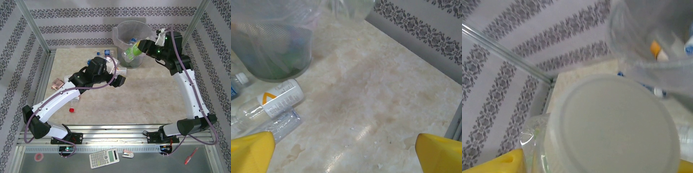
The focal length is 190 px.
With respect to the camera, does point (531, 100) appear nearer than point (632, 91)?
No

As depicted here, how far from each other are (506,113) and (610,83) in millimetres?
863

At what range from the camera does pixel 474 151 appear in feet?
2.450

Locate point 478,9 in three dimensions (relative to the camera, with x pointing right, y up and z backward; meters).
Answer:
(-0.336, 0.263, -0.660)

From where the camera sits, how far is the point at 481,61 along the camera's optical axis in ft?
2.630

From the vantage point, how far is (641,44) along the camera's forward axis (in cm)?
40.6

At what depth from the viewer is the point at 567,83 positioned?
869mm

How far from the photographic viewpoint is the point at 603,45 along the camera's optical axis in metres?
0.676

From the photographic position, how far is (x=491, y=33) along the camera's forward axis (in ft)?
2.552

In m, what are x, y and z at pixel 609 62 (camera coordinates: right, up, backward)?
(0.121, 0.091, -0.737)

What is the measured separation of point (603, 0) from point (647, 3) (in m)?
0.145

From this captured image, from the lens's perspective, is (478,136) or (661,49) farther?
(478,136)

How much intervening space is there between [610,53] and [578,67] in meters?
0.192

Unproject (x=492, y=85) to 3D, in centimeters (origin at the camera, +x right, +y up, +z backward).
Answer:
(-35.9, 0.4, -82.4)

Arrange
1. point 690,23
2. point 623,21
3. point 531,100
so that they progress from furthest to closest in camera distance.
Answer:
point 531,100, point 690,23, point 623,21

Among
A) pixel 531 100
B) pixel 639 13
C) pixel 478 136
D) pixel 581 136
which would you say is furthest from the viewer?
pixel 531 100

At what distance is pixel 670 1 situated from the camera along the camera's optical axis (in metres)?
0.405

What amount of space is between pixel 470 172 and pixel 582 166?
4.3 centimetres

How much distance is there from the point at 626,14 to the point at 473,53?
65.9 cm

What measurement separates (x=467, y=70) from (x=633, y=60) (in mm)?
706

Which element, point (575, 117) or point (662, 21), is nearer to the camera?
point (575, 117)

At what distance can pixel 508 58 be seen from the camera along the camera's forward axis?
0.873m

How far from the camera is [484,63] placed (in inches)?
31.78
